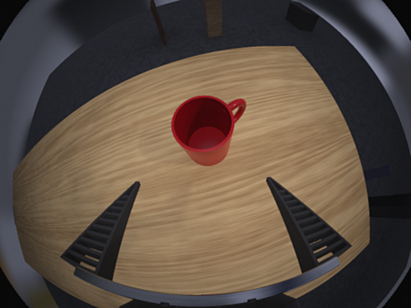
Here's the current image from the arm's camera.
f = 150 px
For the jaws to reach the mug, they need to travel 0.8 centimetres to the right, 0.0 centimetres up and 13.0 centimetres forward.
